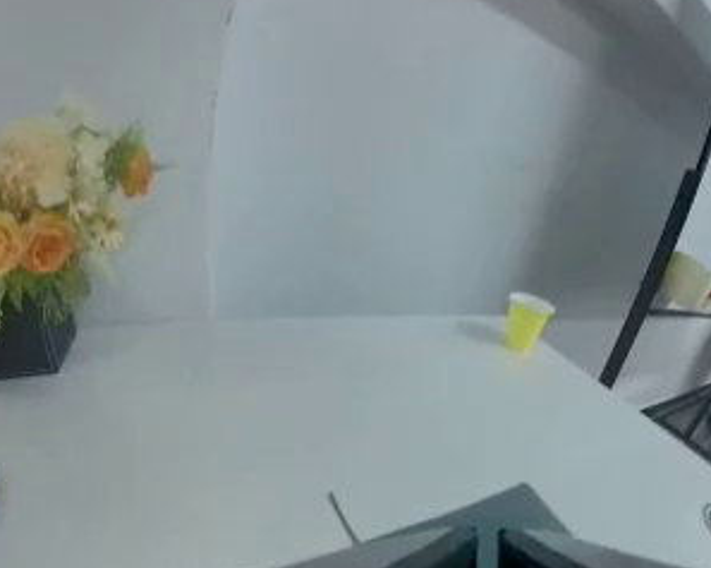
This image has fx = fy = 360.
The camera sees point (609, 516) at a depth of 8.4in.
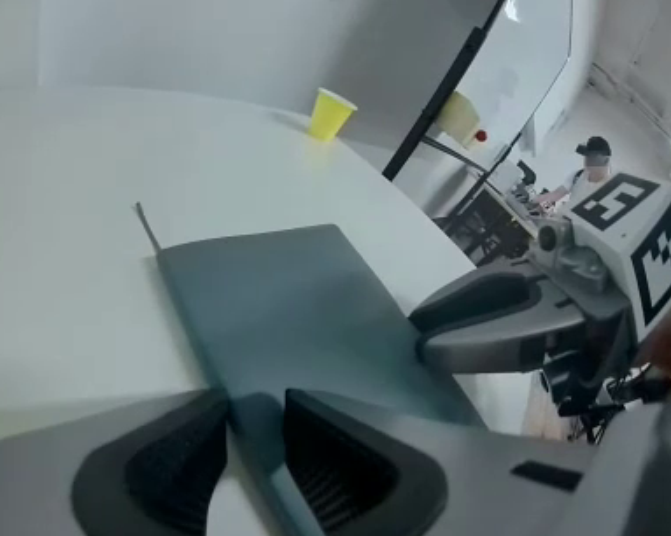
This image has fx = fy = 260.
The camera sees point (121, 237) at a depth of 4.8in.
